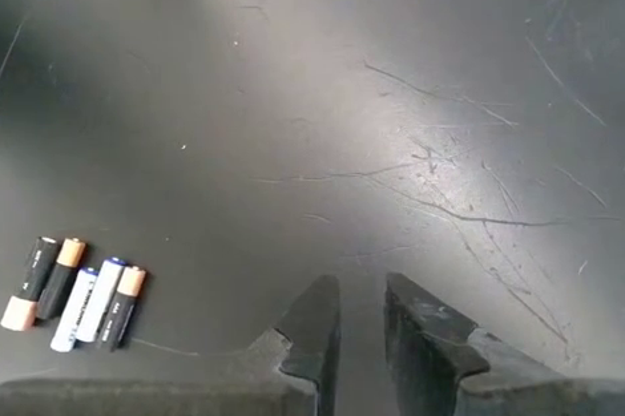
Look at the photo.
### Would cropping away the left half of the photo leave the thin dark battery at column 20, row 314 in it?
no

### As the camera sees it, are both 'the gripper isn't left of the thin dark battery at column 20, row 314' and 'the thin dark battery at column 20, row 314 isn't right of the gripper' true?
yes

